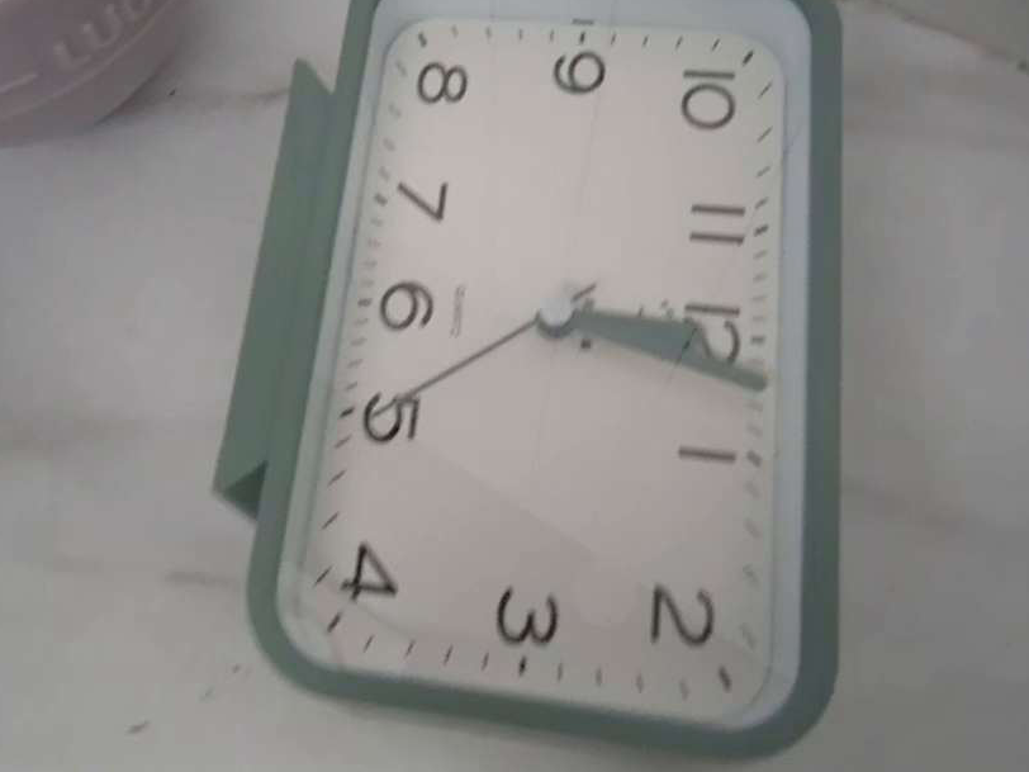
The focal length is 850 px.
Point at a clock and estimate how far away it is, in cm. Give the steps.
Location: (527, 451)
Edges: (245, 333), (836, 358)
Size in pixels = √((836 − 245)² + (358 − 333)²) = 592 px
True size ≈ 11.0 cm
Depth = focal length × true size ÷ size in pixels = 850 × 11.0 ÷ 592 = 15.8 cm
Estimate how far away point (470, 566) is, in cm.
15.5
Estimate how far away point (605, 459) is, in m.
0.157
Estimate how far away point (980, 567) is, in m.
0.179
